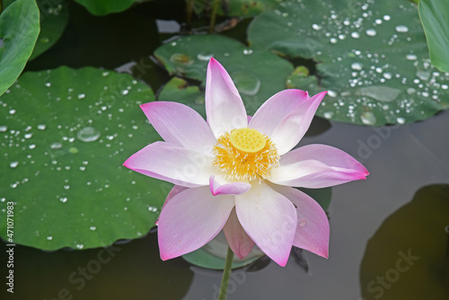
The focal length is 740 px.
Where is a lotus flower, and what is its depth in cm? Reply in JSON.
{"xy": [241, 172], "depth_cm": 62.1}
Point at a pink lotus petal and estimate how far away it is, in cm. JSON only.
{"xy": [317, 167], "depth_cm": 60.0}
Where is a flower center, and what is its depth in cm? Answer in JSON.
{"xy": [245, 154], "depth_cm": 61.3}
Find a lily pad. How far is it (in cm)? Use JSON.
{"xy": [220, 242], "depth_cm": 77.8}
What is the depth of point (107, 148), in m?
0.809
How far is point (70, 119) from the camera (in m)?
0.836
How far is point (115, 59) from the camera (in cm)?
97.9
